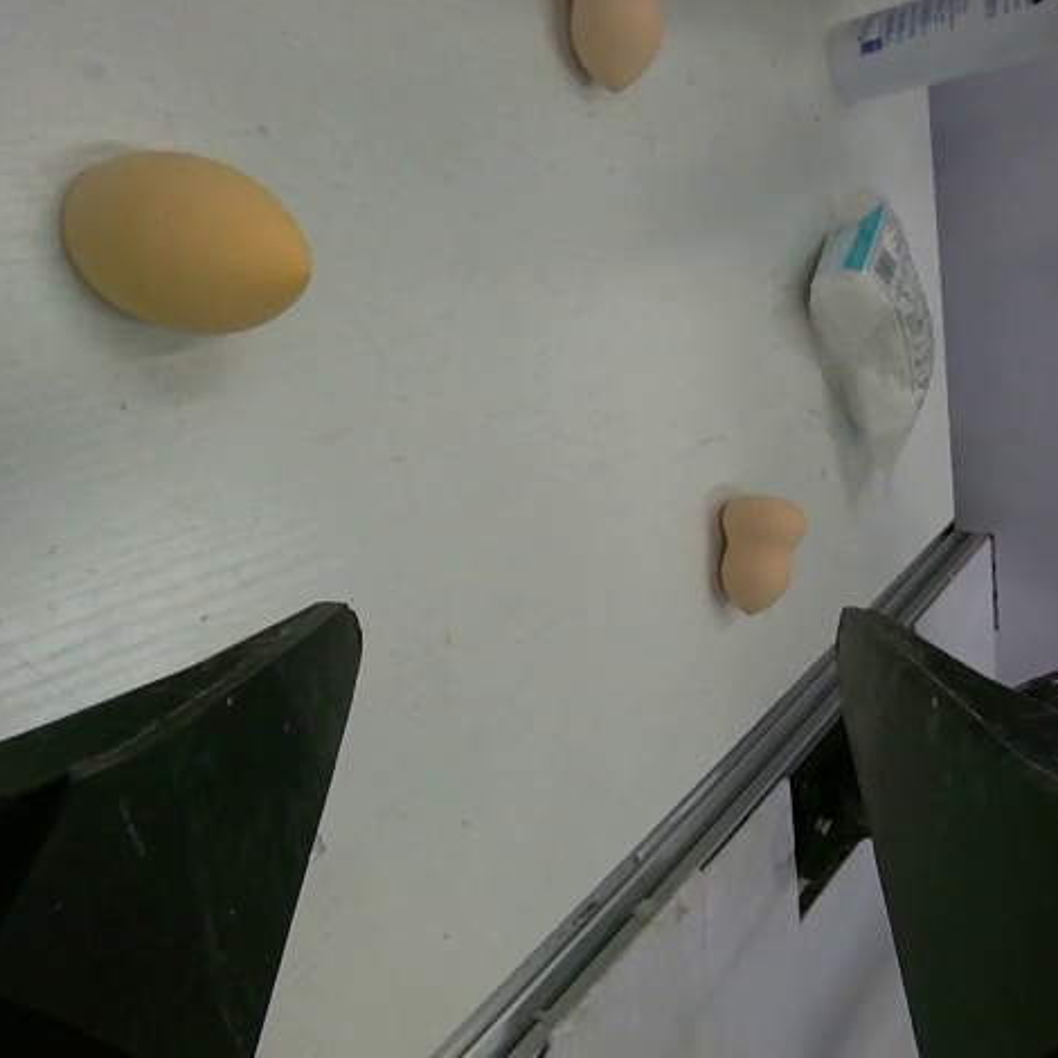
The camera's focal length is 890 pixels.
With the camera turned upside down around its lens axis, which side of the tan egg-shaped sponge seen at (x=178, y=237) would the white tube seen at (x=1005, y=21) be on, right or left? left
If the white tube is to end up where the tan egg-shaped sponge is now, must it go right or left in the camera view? left
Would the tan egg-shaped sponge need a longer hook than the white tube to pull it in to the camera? no
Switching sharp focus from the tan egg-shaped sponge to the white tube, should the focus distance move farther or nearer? farther
